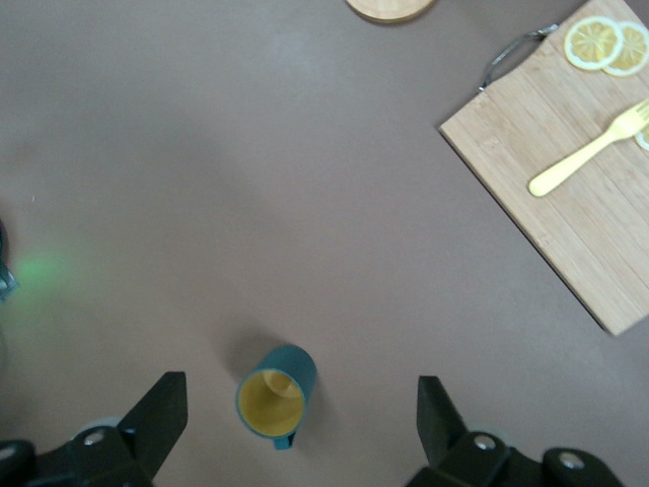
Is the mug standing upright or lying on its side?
The mug is lying on its side.
Is the cup located at <274, 402> at less than 1.3 m from the camera? Write 1 for yes and 0 for no.
1
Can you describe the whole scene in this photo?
A plain grey-brown surface holds a wooden board with lemon slices and a fork, and a mug lies near the bottom. Two black gripper fingers reach in from the lower edge. Part of a round wooden item shows at the top, and a faint green glow falls on the left side.
From where this photo was taken, how far away is the surface at <183, 318>, in metres? Round it. Use a full sentence.
The camera is separated from the surface at <183, 318> by 0.55 m.
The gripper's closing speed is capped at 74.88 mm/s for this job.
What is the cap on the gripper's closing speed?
74.88 mm/s
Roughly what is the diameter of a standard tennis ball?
A standard tennis ball is about 6.7 centimetres across.
Depth check: which is nearer the camera, the surface at <582, 238> or the surface at <32, 363>? Use a full sentence.
Of the surface at <32, 363> and the surface at <582, 238>, the one nearer the lens is the surface at <582, 238>.
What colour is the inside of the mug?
Yellow
